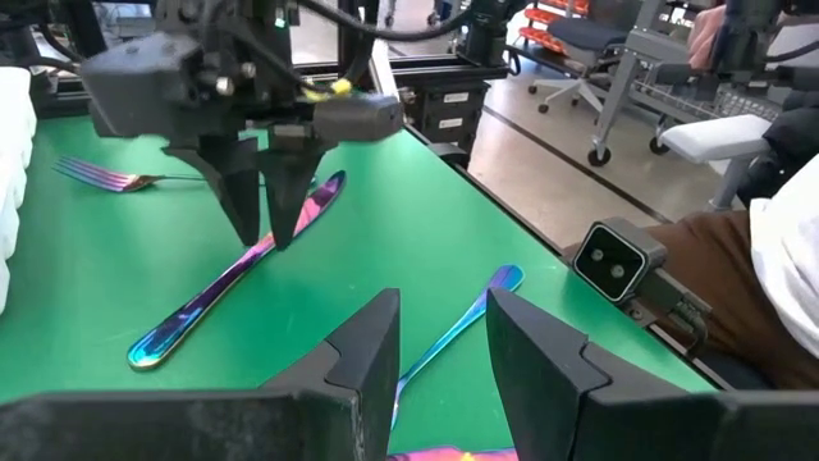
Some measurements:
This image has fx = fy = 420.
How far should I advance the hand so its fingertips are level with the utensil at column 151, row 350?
9.3 centimetres

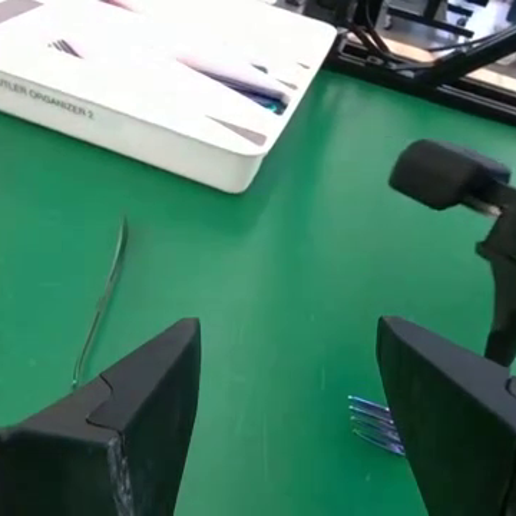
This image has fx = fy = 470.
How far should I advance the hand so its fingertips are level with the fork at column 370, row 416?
10.9 centimetres

